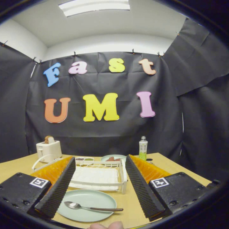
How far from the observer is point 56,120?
3.048ft

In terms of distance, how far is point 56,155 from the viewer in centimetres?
63.0

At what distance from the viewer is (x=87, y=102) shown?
990mm

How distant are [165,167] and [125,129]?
0.566 meters

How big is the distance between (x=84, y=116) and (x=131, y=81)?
656 millimetres

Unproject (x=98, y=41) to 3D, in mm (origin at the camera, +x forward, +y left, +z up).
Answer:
(1191, 193, 1326)

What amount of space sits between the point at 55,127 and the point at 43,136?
0.203 m

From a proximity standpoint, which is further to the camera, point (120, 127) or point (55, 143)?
point (120, 127)

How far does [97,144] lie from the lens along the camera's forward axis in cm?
93.3

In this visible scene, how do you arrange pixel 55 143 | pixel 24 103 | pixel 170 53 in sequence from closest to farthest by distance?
pixel 55 143
pixel 24 103
pixel 170 53

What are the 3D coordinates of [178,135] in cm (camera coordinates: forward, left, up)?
(97.5, -73.1, -26.3)

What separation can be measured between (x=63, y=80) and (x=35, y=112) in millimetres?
523

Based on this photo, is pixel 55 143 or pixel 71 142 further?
pixel 71 142

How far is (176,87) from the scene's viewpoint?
1.028 m

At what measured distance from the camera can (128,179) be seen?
0.386m

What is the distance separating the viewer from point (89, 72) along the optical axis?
1035 millimetres

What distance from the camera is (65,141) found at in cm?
91.0

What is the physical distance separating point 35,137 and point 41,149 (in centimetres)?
52.7

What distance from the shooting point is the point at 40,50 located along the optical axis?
3.385 feet

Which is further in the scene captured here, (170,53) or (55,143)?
(170,53)

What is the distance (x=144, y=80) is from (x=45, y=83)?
3.831 ft

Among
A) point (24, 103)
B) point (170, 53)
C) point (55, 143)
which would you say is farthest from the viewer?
point (170, 53)

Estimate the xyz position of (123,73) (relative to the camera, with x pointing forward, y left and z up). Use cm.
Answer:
(106.4, -11.3, 52.4)
